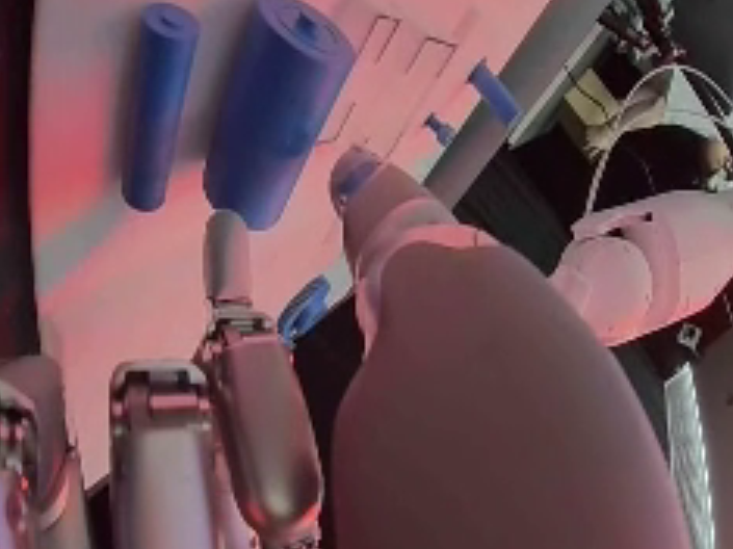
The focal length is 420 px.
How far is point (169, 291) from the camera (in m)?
0.20
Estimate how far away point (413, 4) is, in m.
0.17
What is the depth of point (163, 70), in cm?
8.8
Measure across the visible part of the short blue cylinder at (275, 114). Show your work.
Real span ≈ 3.0 cm
Edges: (227, 96), (320, 131)
Span in the image = √((320 − 227)² + (131 − 96)²) = 99 px
